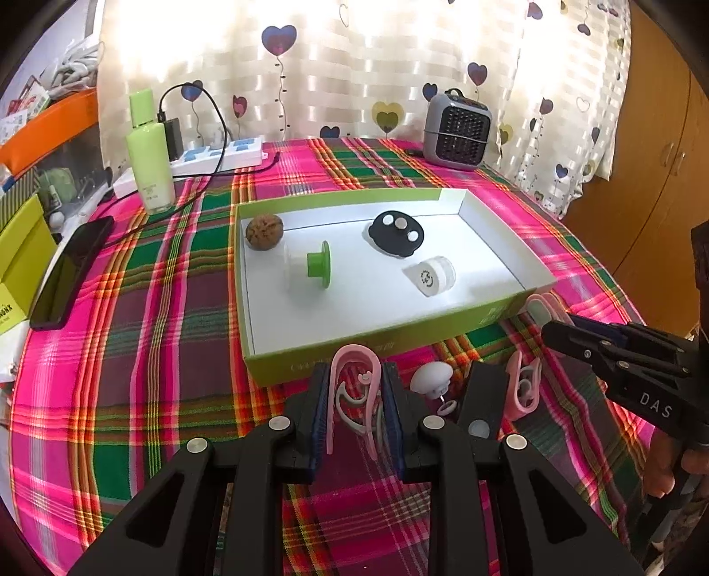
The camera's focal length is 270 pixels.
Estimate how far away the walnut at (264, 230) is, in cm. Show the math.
Real size: about 3.1 cm
Endpoints: (264, 213), (264, 251)
Apparent size = 251 - 213 = 38 px
Depth = focal length * real size / apparent size = 270 * 3.1 / 38 = 22.0 cm
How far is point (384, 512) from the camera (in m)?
0.107
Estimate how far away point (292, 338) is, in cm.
16.9
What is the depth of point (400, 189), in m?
0.246
